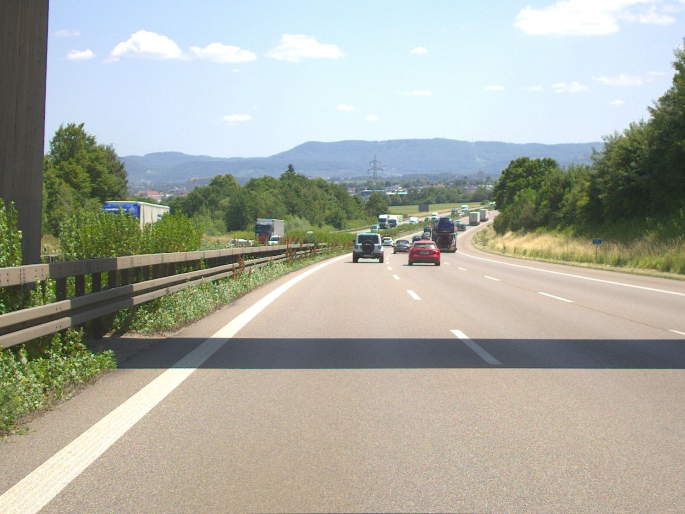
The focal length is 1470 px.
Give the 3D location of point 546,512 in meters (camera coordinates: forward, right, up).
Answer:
(8.30, 1.15, -1.44)

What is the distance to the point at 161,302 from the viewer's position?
26239 millimetres

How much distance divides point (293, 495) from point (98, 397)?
5.55 meters

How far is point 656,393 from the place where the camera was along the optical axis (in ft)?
48.3

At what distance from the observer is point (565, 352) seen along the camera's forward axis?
64.6 ft

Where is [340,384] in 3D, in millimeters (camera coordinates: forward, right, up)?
(15368, -22, -1321)

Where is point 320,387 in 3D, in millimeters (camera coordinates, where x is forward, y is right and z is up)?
(14980, -221, -1326)

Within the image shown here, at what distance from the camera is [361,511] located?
8184 millimetres

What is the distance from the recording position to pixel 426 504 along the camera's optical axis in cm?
839

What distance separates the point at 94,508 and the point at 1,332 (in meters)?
4.65

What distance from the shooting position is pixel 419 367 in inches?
681

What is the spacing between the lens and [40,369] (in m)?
12.9

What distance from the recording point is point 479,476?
9.52 meters

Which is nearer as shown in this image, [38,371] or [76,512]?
[76,512]

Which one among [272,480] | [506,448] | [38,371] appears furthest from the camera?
[38,371]

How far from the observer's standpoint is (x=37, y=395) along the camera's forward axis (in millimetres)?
12154

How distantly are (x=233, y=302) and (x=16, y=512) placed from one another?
74.0ft

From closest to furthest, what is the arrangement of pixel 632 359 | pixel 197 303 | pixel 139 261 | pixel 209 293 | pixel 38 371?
pixel 38 371 < pixel 632 359 < pixel 139 261 < pixel 197 303 < pixel 209 293

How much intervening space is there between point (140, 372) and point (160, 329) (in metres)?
5.98

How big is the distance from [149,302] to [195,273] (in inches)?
393

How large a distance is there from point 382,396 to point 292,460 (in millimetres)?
4191

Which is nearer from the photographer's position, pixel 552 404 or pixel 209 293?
pixel 552 404

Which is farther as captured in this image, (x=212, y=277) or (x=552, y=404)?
(x=212, y=277)
